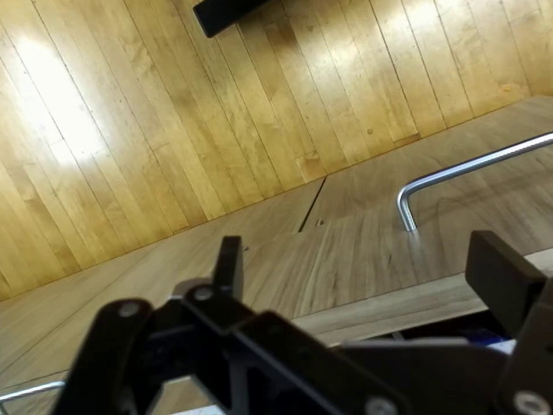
What's the depth of pixel (159, 174) in this frame? (Unit: cm) Tell me briefly.
Answer:
The camera is 115.5 centimetres from pixel (159, 174).
Please tell me the depth of pixel (113, 55) as seen from the camera. (Unit: cm) Tell me briefly.
Answer:
About 110.6 centimetres from the camera.
In terms of distance to the camera, which is greater: pixel (265, 69) or pixel (188, 391)? Tell me briefly.
Answer:
Pixel (265, 69).
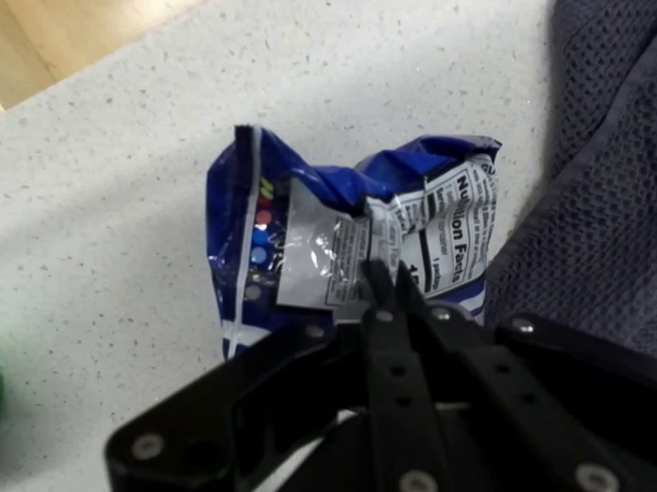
What's the depth of pixel (586, 100) in this frame? (Unit: cm) Tell me briefly.
Answer:
The camera is 24.2 centimetres from pixel (586, 100).
Please tell me the depth of pixel (613, 337) as seen from the camera. (Unit: cm) Tell me briefly.
Answer:
About 27.6 centimetres from the camera.
In terms of distance to the camera, which is greater: pixel (501, 235) or pixel (514, 36)? Tell me briefly.
Answer:
Pixel (501, 235).
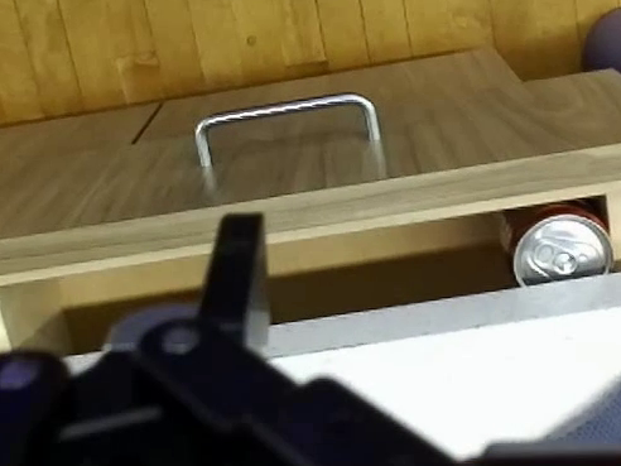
What's the depth of pixel (134, 8) in this frame? (Unit: cm) Tell me briefly.
Answer:
The camera is 124.9 centimetres from pixel (134, 8).
Please tell me the depth of pixel (94, 206) as seen from the camera. (Unit: cm) Tell me briefly.
Answer:
About 54.5 centimetres from the camera.
In terms of distance to the camera, which is greater: pixel (359, 177) or pixel (415, 296)? Tell me briefly.
Answer:
Pixel (415, 296).
